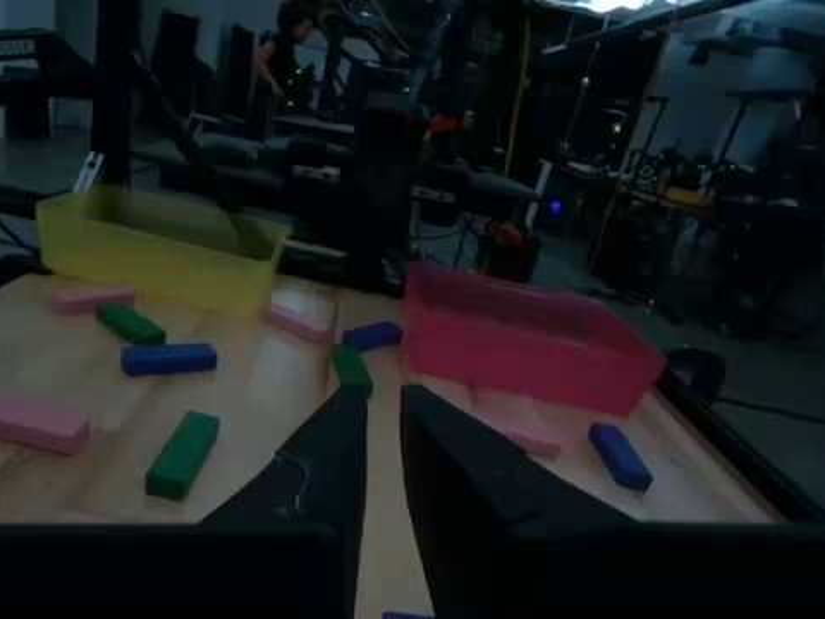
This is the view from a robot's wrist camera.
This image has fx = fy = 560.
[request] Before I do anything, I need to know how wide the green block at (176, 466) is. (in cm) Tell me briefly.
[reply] Around 2.8 cm across.
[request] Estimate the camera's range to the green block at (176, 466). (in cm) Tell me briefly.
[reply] Somewhere near 33.6 cm.
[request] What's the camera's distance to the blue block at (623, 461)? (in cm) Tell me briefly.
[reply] I'd estimate 45.1 cm.
